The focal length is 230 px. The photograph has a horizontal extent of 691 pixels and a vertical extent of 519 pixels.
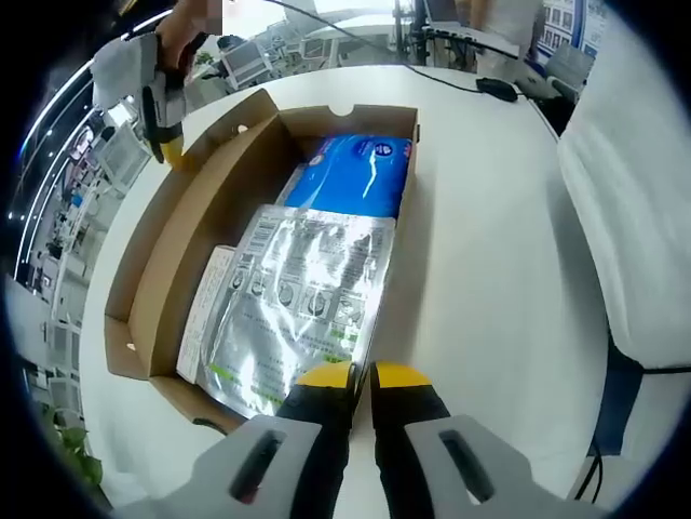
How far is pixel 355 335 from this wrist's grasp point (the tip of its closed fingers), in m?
0.008

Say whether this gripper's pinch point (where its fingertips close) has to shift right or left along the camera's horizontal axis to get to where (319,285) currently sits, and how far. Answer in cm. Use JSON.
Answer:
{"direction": "left", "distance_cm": 2.3}

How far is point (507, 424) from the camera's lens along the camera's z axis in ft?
0.43

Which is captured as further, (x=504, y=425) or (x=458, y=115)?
(x=458, y=115)

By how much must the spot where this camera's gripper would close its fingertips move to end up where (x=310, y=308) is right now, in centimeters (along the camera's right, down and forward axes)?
(-2.8, -2.1, 1.2)

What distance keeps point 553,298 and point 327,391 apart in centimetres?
22.9

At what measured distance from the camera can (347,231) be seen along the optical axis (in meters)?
0.15

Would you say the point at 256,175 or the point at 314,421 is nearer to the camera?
the point at 314,421

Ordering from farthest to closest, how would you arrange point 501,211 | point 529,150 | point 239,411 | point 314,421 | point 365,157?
point 529,150, point 501,211, point 365,157, point 239,411, point 314,421

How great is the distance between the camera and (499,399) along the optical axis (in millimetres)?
143

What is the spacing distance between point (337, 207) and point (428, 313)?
115mm

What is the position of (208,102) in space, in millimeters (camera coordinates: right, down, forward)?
(-2342, -2470, 2278)

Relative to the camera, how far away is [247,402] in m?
0.12

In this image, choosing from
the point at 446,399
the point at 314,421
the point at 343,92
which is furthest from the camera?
the point at 343,92

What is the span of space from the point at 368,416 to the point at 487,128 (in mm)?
417

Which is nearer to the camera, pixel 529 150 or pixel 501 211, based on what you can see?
pixel 501 211

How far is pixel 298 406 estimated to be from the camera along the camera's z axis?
6.7 centimetres

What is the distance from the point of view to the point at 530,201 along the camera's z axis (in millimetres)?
216

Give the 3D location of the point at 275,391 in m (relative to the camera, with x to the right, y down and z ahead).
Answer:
(-0.052, 0.080, 0.117)

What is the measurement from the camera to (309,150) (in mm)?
236

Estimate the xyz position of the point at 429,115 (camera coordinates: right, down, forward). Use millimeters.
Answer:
(113, -239, 304)

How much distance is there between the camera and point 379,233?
0.15m

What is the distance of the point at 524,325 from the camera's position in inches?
6.49

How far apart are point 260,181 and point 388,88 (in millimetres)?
353

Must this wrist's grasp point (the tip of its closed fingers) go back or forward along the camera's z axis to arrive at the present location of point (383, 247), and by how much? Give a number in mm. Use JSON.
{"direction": "forward", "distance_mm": 22}

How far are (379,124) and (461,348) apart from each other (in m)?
0.22

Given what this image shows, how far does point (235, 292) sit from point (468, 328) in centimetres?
18.8
